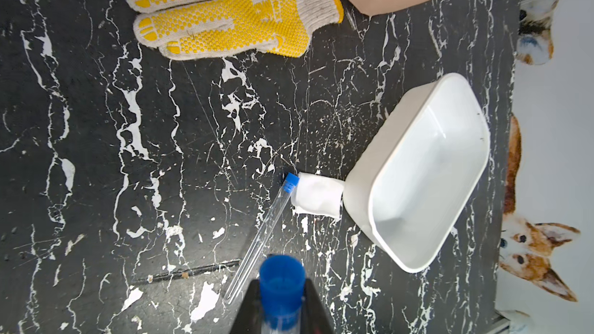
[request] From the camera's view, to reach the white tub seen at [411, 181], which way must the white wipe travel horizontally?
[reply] Right
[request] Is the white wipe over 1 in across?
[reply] Yes
